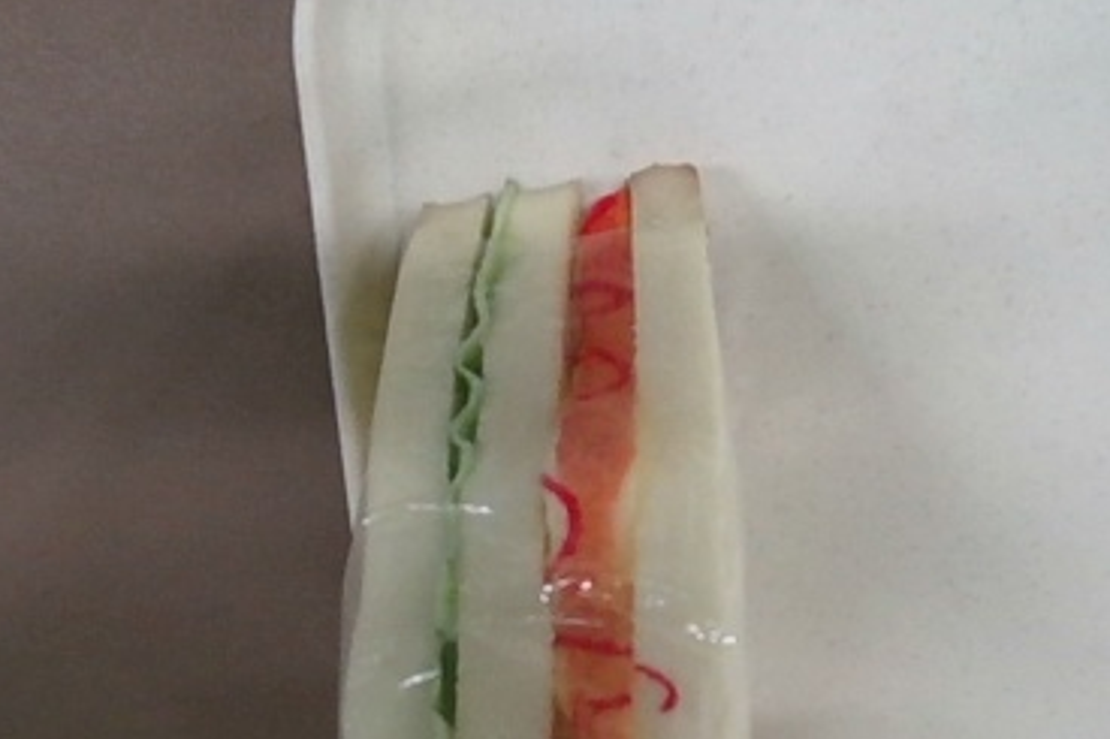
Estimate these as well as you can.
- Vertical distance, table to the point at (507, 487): 49 millimeters.
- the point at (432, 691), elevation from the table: 70 millimeters.
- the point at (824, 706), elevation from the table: 0 millimeters.
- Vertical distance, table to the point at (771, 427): 0 millimeters.
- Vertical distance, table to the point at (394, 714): 72 millimeters.
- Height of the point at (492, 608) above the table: 62 millimeters.
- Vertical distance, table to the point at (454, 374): 33 millimeters.
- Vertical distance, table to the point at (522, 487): 49 millimeters.
